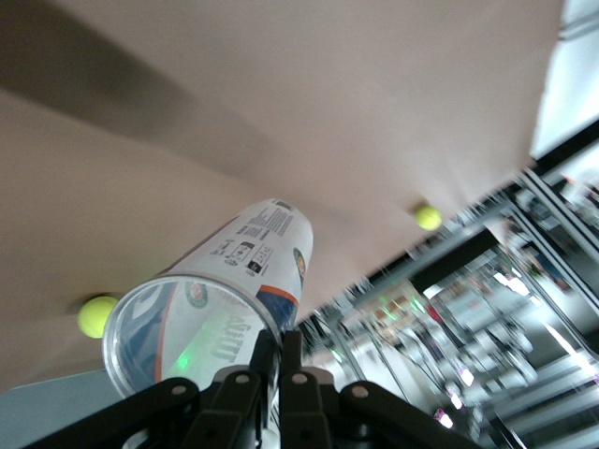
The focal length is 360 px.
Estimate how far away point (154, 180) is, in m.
0.432
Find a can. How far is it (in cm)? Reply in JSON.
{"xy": [190, 323], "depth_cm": 20.2}
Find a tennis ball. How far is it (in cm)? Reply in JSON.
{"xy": [94, 313], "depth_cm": 56.0}
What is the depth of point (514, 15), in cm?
49.7
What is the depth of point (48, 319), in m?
0.576
